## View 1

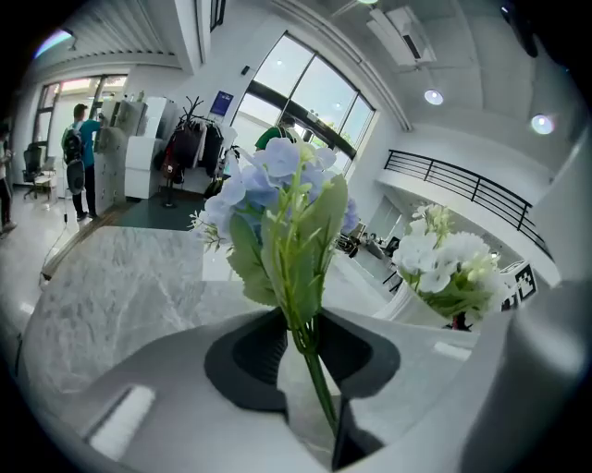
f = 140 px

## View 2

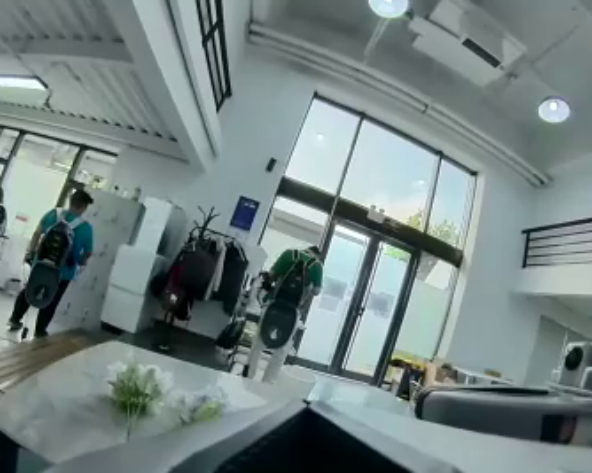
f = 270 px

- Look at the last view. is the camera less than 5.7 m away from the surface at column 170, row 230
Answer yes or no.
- Yes.
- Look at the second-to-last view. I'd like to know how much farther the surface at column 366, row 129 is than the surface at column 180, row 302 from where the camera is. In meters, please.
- 3.26 m.
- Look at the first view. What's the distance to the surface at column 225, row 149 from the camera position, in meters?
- 2.13 m.
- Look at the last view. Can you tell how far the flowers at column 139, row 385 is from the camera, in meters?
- 0.50 m.
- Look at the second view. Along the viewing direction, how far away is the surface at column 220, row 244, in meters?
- 3.31 m.
